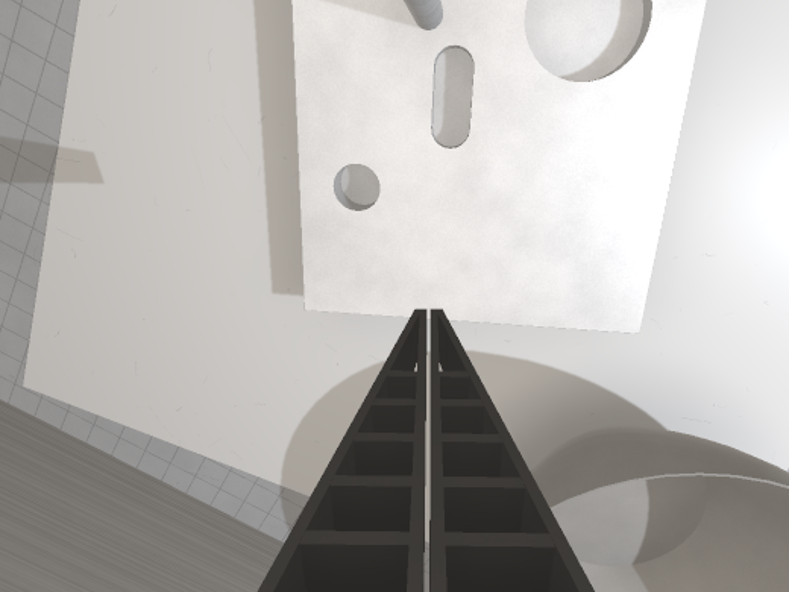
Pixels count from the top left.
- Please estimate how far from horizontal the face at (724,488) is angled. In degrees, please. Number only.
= 53
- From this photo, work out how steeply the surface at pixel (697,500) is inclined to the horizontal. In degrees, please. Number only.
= 0
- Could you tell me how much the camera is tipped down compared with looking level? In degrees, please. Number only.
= 66
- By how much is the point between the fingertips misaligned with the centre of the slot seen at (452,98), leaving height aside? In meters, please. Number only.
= 0.057
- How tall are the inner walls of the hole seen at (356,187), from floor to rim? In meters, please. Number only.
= 0.014
